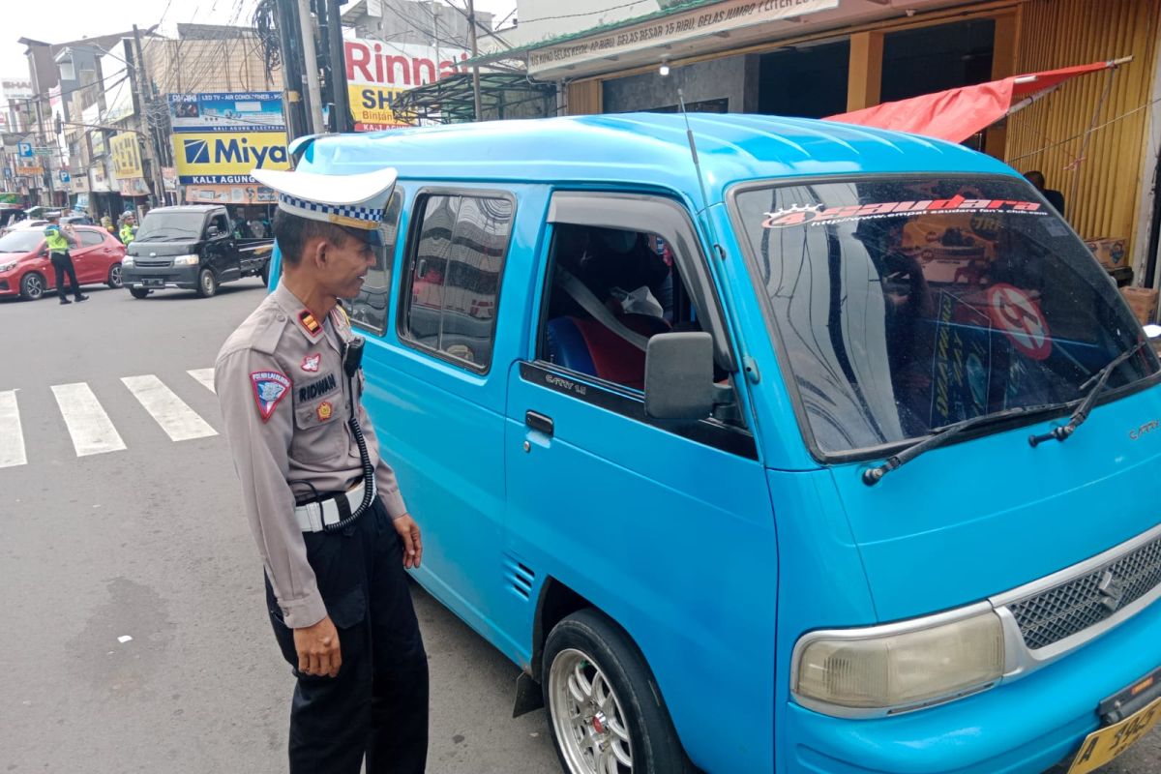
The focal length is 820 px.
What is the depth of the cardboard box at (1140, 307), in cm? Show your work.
Opposite edges: (1142, 287), (1142, 324)
Real size: about 28.7 cm
Size in the image = 324 - 287 = 37 px
Distance = focal length * real size / size in the image = 820 * 28.7 / 37 = 636.1 cm
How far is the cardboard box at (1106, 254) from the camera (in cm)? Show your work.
Opposite edges: (1086, 244), (1128, 244)
Real size: about 35.0 cm
Size in the image = 1128 - 1086 = 42 px
Distance = focal length * real size / size in the image = 820 * 35.0 / 42 = 683.3 cm
